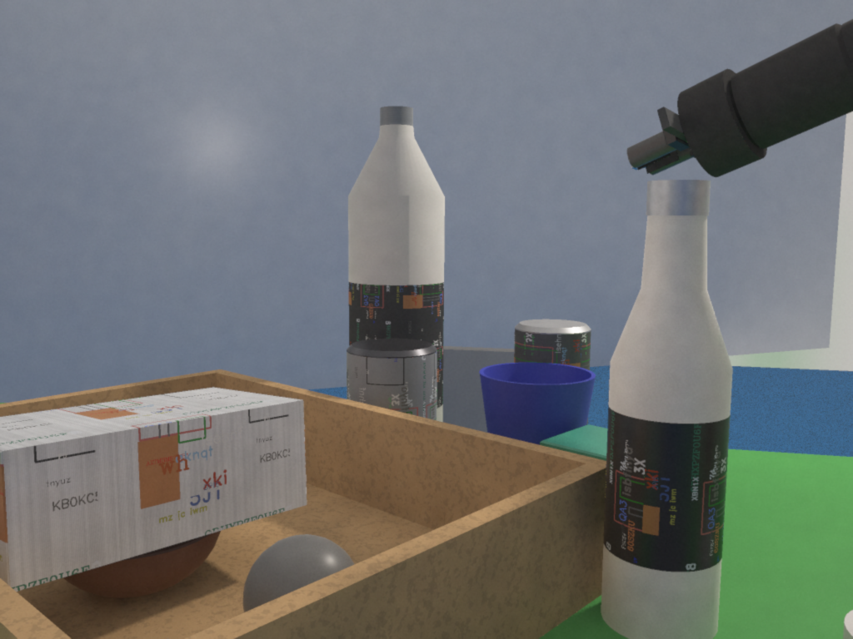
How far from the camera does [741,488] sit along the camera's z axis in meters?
0.61

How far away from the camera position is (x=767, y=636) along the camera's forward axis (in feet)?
1.30

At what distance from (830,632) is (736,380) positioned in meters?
4.19

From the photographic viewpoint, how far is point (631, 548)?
15.19 inches

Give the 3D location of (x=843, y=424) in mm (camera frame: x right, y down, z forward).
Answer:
(1827, 462, 3370)

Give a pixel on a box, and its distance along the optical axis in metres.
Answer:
[142, 477], 0.382 metres

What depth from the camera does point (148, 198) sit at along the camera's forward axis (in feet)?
11.79

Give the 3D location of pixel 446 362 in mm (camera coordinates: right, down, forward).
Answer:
(67, 141, 2529)

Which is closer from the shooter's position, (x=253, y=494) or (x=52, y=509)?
(x=52, y=509)

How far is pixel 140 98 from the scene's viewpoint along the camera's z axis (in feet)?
11.57

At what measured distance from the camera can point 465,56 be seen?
4120 mm

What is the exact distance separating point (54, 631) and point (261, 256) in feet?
12.02

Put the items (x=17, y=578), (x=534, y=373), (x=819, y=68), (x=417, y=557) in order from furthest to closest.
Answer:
(x=534, y=373), (x=819, y=68), (x=17, y=578), (x=417, y=557)

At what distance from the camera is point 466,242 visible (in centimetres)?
425.6

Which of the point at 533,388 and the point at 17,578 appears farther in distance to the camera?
the point at 533,388

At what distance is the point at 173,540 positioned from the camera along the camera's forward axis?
395 millimetres

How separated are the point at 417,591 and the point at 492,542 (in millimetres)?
51

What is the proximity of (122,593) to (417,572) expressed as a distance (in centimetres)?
18.8
